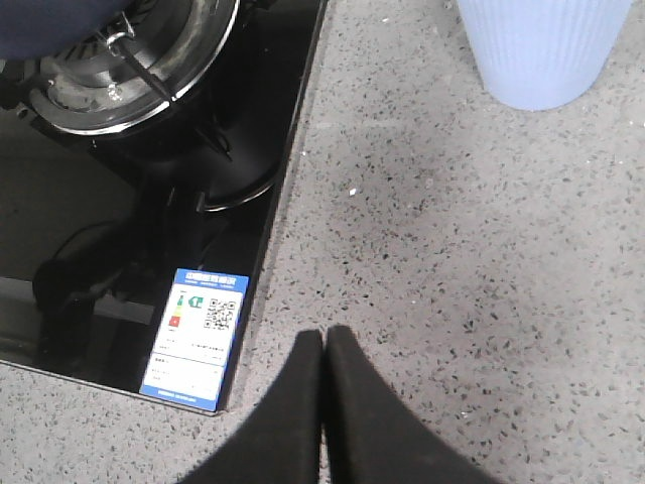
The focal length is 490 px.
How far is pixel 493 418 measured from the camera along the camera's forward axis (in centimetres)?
20.3

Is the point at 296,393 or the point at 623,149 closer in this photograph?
the point at 296,393

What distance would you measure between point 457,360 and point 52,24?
27.0cm

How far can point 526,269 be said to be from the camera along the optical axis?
0.220 m

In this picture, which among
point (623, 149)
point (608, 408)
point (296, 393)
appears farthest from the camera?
point (623, 149)

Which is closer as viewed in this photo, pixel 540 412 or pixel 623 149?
pixel 540 412

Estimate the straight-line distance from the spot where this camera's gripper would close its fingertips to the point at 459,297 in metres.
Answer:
0.123

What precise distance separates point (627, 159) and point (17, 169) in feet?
1.237

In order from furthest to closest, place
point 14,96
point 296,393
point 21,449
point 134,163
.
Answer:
point 14,96
point 134,163
point 21,449
point 296,393

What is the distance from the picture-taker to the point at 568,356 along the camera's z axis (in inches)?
7.96

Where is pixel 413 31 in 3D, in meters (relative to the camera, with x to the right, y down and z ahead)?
(0.051, -0.117, 0.291)

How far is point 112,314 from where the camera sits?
28.0 cm

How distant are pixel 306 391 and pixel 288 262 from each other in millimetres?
178

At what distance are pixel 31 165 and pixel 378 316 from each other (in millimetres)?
273

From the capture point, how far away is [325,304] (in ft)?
0.808

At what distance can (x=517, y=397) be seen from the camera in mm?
203

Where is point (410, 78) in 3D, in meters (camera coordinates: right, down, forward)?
(0.048, -0.087, 0.279)

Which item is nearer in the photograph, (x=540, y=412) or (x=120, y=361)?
(x=540, y=412)

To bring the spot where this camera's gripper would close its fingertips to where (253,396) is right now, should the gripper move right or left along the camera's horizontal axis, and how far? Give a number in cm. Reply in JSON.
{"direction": "left", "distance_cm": 3.6}

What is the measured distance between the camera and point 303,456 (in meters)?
0.066

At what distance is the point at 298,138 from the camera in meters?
0.290

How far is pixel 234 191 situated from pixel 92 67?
136 millimetres

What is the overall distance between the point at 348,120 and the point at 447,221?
86 mm

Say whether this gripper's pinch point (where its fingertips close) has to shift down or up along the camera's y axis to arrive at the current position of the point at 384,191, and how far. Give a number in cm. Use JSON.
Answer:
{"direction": "up", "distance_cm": 5.3}

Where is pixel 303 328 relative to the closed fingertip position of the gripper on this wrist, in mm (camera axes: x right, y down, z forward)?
(-12, 16, 128)

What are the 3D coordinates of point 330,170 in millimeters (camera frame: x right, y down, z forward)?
(2, -34, 274)

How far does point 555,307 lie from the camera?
8.29 inches
